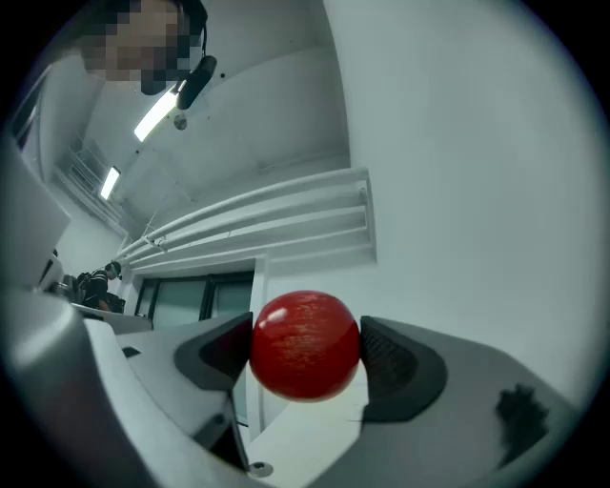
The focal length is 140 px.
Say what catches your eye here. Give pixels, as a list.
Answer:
- apple [306, 344]

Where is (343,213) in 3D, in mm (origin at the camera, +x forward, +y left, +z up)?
(1205, -309, 257)

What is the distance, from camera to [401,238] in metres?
0.637

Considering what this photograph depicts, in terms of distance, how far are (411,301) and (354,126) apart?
1.310m

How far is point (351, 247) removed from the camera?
3.863ft

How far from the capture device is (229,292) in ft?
5.024

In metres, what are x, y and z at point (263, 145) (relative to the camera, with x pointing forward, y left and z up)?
(1.780, 0.630, 1.409)

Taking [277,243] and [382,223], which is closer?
[382,223]

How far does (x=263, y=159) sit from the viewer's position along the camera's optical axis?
6.398ft

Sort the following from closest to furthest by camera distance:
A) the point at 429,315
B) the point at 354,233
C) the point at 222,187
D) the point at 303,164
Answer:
the point at 429,315 < the point at 354,233 < the point at 303,164 < the point at 222,187

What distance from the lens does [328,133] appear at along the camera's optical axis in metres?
1.684

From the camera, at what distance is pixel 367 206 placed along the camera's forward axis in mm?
1056

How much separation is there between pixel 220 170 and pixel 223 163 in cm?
13.9

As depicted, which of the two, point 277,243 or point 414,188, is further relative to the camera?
point 277,243

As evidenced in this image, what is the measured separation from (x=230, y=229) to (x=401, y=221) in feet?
4.431

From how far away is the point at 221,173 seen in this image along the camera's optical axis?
2.049m

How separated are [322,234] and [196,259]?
1.508 m

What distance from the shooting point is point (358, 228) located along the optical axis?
1258mm
